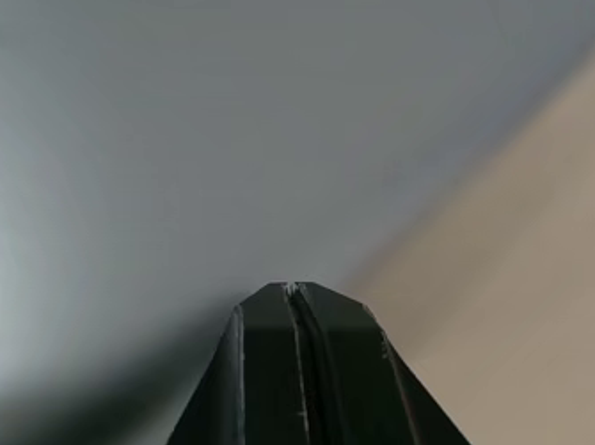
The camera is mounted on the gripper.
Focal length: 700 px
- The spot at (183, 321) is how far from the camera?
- 3.6 in.
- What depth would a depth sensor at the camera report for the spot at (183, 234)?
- 3.8 in.
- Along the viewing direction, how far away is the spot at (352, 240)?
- 4.5 in.
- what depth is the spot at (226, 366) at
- 2.9 in.
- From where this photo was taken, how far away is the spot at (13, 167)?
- 3.4 in.
